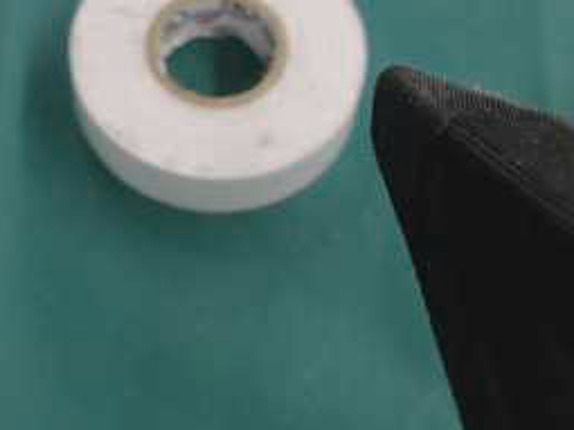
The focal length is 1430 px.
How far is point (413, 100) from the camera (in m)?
0.149
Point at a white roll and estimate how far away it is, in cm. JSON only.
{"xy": [201, 154], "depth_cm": 35.5}
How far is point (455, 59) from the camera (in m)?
0.389
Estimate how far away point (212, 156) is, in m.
0.354
